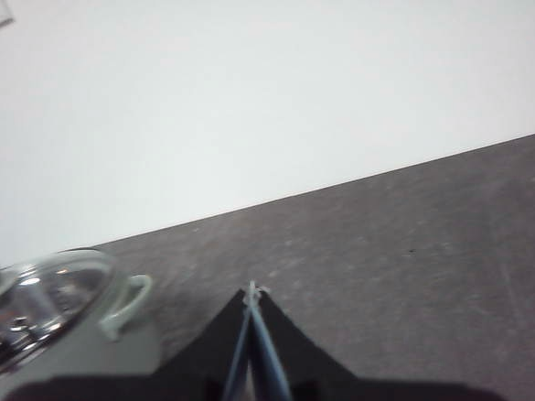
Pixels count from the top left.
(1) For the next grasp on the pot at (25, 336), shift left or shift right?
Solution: left
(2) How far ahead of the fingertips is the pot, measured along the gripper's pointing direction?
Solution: 11.2 inches
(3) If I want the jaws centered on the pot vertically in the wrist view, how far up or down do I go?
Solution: 8.8 inches down
